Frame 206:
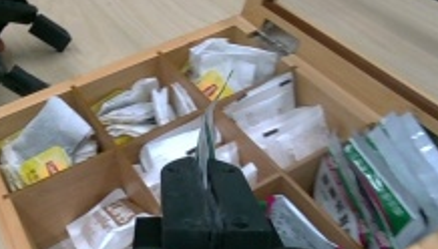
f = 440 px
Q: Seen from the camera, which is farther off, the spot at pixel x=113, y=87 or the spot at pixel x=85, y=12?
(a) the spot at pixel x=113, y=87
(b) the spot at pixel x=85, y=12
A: (b)
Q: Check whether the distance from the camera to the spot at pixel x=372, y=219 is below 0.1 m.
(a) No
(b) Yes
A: (a)
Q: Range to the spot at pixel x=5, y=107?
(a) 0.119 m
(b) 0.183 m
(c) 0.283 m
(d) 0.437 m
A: (c)
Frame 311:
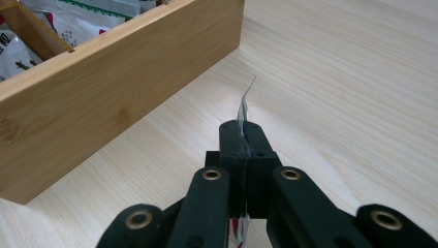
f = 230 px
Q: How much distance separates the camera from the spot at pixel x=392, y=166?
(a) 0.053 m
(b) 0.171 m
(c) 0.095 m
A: (b)
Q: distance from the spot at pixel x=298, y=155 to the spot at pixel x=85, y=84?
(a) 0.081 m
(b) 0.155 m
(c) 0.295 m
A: (b)
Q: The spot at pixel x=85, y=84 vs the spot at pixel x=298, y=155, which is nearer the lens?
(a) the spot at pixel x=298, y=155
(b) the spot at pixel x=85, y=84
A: (b)
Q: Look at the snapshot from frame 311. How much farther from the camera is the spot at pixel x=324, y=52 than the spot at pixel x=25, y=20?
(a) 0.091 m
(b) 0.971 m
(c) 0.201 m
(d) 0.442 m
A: (a)
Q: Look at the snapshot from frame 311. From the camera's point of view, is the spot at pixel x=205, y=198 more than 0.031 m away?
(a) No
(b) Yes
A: (b)
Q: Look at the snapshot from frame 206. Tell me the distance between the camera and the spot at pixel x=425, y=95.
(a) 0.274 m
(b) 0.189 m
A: (a)
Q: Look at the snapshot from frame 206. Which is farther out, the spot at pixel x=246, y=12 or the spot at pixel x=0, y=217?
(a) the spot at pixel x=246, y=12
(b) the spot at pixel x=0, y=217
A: (a)
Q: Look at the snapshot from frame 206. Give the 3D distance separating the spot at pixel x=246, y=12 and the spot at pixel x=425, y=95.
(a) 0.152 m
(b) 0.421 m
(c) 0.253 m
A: (a)
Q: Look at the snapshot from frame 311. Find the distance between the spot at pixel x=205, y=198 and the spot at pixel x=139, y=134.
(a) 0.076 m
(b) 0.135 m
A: (b)
